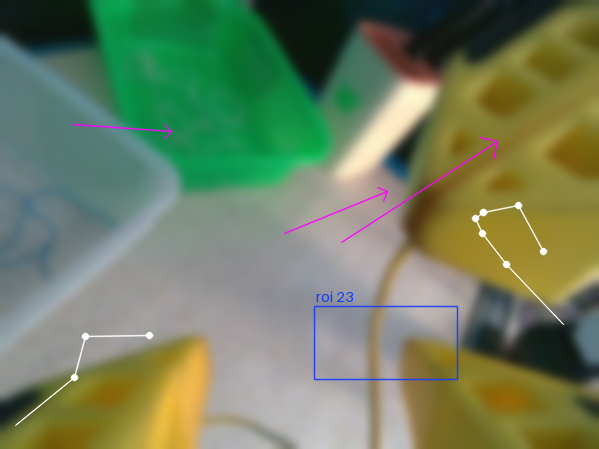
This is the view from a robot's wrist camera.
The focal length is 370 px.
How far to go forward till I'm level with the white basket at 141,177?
26.6 centimeters.

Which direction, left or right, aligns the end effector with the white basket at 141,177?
Left.

